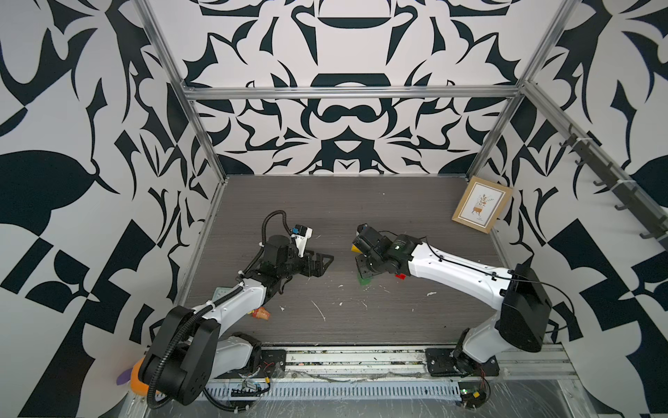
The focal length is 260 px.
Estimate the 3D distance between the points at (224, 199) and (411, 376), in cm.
98.9
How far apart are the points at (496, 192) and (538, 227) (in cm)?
17.8
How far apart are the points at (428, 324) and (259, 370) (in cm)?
52.2
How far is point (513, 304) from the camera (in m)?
0.420
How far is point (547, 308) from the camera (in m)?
0.471
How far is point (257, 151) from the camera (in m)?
1.171
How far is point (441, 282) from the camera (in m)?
0.535
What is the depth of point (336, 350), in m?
0.791
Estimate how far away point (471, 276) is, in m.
0.483
